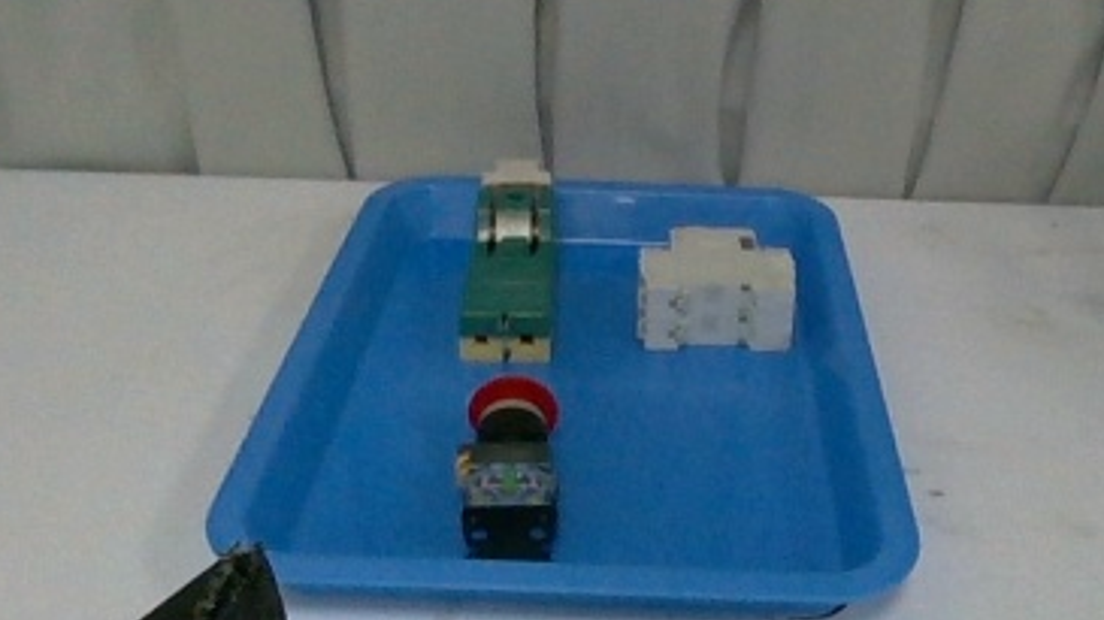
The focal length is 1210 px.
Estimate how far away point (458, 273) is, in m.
0.673
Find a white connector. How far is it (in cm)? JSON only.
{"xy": [715, 285], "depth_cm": 59.1}
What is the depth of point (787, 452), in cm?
54.5
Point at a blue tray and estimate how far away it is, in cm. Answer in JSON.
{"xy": [730, 476], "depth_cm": 52.9}
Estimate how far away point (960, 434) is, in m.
0.564
